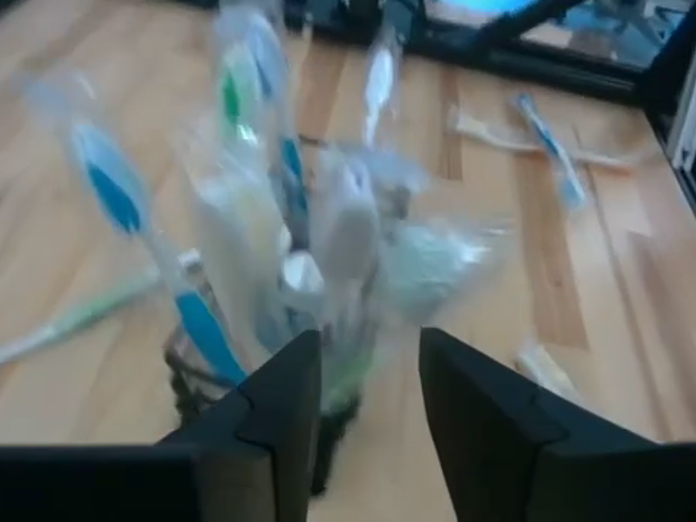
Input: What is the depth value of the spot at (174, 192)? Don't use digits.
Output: thirty-six centimetres
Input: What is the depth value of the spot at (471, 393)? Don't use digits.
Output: eight centimetres
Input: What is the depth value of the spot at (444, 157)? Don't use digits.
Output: forty-five centimetres
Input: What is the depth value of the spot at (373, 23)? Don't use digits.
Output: fifty-four centimetres
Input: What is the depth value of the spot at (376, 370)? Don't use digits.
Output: twenty-nine centimetres
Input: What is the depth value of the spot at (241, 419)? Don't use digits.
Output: six centimetres
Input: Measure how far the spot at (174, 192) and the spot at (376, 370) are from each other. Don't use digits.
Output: twenty-one centimetres
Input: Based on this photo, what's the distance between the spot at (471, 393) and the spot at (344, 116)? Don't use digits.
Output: forty-two centimetres
